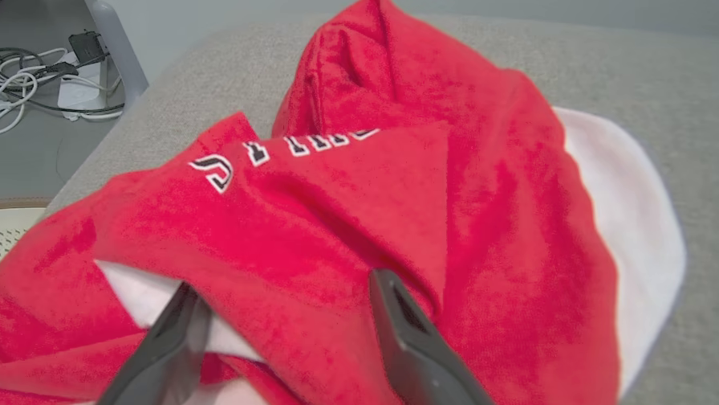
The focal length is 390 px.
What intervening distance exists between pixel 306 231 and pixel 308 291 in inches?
0.61

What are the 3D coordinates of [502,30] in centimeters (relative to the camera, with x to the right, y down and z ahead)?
(8.1, -9.7, 25.0)

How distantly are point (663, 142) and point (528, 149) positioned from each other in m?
0.084

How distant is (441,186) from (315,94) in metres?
0.053

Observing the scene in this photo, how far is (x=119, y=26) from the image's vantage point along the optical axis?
0.608 meters

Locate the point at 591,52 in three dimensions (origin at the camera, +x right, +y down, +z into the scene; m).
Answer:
(0.119, -0.076, 0.229)

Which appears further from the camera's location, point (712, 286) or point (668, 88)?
point (668, 88)

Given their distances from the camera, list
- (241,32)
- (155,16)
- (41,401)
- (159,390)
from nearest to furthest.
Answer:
(159,390) < (41,401) < (241,32) < (155,16)

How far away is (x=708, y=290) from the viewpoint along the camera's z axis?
13.0 centimetres

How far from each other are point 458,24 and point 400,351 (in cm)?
23.1

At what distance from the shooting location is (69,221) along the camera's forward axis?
0.366 feet

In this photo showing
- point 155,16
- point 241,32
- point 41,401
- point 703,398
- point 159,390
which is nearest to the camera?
point 159,390

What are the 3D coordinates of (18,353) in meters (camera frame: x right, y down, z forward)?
(-0.097, 0.042, 0.094)

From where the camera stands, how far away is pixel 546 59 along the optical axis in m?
0.224

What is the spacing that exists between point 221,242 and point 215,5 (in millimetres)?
575

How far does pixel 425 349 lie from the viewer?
2.97 inches

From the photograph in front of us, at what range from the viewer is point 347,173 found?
10.8 centimetres

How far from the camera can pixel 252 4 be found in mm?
553

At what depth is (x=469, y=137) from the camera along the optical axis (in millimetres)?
131

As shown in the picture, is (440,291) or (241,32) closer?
(440,291)

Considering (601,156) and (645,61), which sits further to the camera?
(645,61)

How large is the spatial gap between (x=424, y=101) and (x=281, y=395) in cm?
10.0

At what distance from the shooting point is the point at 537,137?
0.134 m
